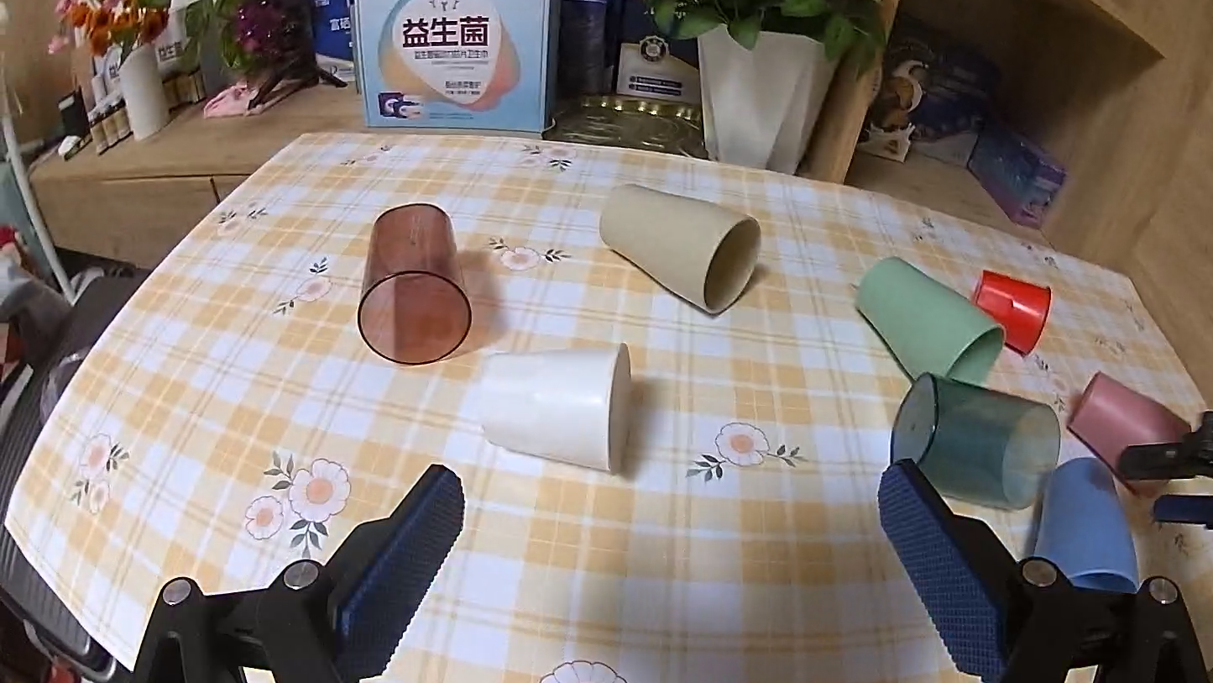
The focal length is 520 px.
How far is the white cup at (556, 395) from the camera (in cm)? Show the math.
Physical size ≈ 5.2 cm
Edge pixels: (556, 351), (556, 460)
Size in pixels = 460 − 351 = 109 px
Distance from the camera = focal length × physical size / size in pixels = 520 × 5.2 / 109 = 24.8 cm
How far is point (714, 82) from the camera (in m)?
0.531
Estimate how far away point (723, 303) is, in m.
0.372
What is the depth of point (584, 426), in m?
0.224
